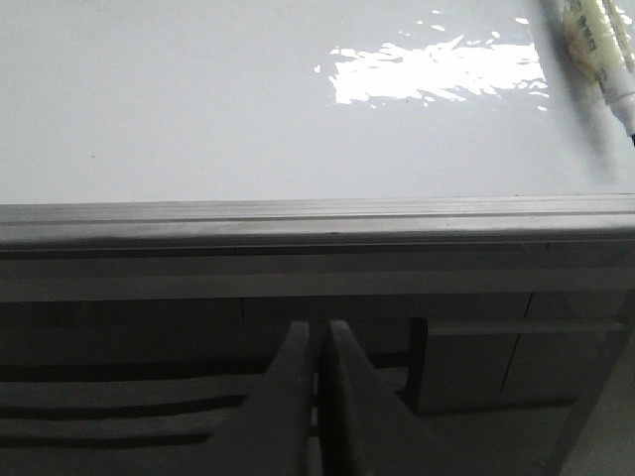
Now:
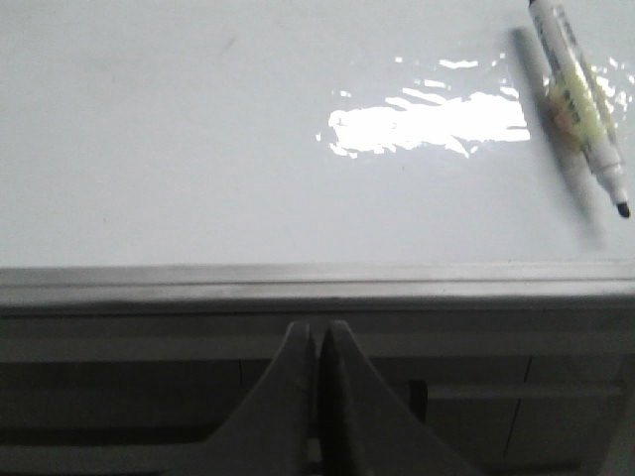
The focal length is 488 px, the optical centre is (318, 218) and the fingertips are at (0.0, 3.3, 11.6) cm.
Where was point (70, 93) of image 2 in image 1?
[51, 23]
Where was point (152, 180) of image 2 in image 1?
[141, 115]
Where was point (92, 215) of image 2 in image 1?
[80, 151]
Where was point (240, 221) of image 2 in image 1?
[235, 157]
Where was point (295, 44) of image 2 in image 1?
out of view
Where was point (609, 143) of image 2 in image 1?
[626, 71]
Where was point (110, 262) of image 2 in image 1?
[101, 198]
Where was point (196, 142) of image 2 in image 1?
[187, 75]
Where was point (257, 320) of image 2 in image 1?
[255, 257]
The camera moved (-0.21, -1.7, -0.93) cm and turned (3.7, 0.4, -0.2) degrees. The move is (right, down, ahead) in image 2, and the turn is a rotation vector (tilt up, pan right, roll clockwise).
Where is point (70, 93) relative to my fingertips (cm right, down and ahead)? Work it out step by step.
In image 1: (51, 23)
Lens distortion: small
Corrected for the turn = (51, 23) rotated by (-3.7, -0.4, 0.2) degrees = (53, 57)
Parallax in y = 57 - 93 = -36 px
Pixels from centre = 57 - 218 = -161 px
Depth = (focal length × move down - pixels from centre × move ahead) / parallax = (488 × (-1.7) - (-161) × (-0.93)) / (-36) = (-829.6 - 149.73) / (-36) = -979.33 / (-36) = 27.2 cm
Right of the camera ≈ -13.6 cm
Down from the camera ≈ -6.9 cm
From the fingertips = (right, down, depth) - fingertips = (-13.6, -6.9, 27.2) - (0.0, 3.3, 11.6) = (-13.6, -10.2, 15.6) cm
Would closing now pinch that exact spot? no
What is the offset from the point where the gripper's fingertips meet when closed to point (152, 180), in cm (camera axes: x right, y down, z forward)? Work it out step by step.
In image 1: (141, 115)
Lens distortion: small
Corrected for the turn = (141, 115) rotated by (-3.7, -0.4, 0.2) degrees = (139, 147)
Parallax in y = 147 - 180 = -33 px
Pixels from centre = 147 - 218 = -71 px
Depth = (focal length × move down - pixels from centre × move ahead) / parallax = (488 × (-1.7) - (-71) × (-0.93)) / (-33) = (-829.6 - 66.03) / (-33) = -895.63 / (-33) = 27.1 cm
Right of the camera = (x - centre x) × depth / focal length = (152 - 318) × 27.1 / 488 = -9.2 cm
Down from the camera = (y - centre y) × depth / focal length = (180 - 218) × 27.1 / 488 = -2.1 cm
From the fingertips = (right, down, depth) - fingertips = (-9.2, -2.1, 27.1) - (0.0, 3.3, 11.6) = (-9.2, -5.4, 15.5) cm
Would closing now pinch that exact spot? no
